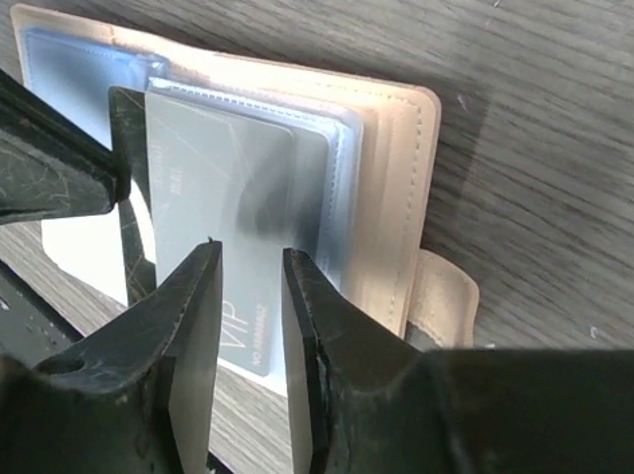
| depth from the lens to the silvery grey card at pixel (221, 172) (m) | 0.158 |
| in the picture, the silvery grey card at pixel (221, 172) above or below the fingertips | above |
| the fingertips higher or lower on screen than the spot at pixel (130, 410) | higher |
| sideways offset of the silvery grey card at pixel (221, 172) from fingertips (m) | 0.007 left |
